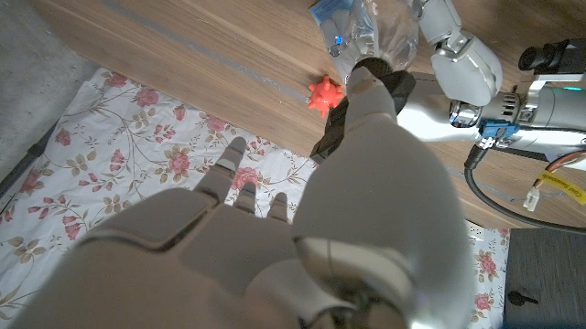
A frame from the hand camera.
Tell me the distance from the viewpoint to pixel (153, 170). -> 58.0 centimetres
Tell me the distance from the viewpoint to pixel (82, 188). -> 52.2 centimetres
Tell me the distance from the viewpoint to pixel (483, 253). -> 79.2 centimetres
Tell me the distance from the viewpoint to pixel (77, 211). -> 51.0 centimetres
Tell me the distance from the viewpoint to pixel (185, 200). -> 7.3 centimetres
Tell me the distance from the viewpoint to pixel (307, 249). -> 5.8 centimetres
